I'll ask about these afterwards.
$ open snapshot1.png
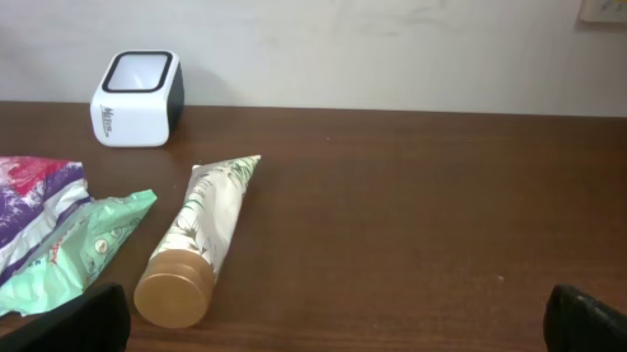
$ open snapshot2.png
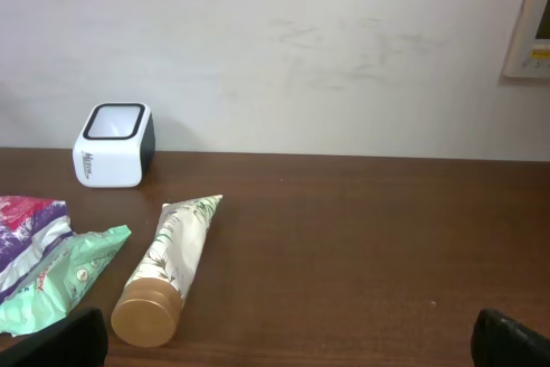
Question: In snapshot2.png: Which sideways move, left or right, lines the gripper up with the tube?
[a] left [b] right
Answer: [a]

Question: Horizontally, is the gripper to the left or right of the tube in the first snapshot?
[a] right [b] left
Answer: [a]

